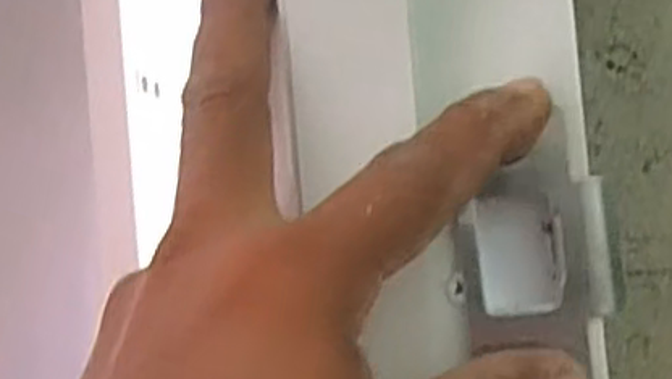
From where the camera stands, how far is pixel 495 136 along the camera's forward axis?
21.9 cm

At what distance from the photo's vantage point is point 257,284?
182mm

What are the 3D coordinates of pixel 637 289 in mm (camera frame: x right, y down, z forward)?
(84, 28, 277)

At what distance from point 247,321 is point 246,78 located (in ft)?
0.228

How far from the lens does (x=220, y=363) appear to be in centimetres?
17.7

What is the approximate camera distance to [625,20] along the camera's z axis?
0.282 m

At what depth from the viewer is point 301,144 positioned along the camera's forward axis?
238 millimetres

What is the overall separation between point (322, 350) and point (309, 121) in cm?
7.3

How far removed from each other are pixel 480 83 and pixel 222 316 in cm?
9.4

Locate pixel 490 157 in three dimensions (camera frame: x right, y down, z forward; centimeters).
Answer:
(3.4, -0.7, 21.7)

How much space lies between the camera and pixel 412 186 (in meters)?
0.203

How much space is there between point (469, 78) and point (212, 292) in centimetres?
8.9

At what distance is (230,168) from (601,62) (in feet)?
0.405

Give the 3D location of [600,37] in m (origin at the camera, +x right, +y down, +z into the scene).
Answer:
(0.075, -0.043, 0.283)

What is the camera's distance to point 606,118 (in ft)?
0.925

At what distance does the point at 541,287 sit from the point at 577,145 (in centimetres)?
3.6

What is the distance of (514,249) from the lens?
24.3 cm

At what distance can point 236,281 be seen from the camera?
0.182 metres
